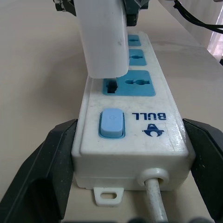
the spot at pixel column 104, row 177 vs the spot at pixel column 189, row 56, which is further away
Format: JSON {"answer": "spot at pixel column 189, row 56"}
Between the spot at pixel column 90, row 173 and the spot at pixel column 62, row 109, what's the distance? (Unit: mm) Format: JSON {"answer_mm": 69}
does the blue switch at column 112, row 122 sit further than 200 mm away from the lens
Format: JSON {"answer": false}
